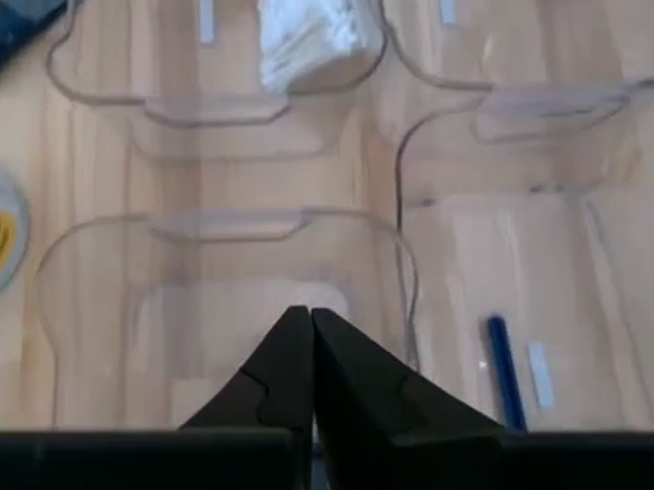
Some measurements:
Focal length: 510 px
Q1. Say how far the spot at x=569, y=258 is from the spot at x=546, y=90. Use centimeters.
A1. about 11.9 cm

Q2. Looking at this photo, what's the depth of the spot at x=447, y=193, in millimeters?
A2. about 349 mm

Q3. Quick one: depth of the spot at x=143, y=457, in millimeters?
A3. about 33 mm

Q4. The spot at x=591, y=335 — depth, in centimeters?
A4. about 33.8 cm

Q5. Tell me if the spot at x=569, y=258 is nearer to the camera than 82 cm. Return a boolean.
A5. true

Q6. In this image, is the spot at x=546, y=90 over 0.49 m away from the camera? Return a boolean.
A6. false

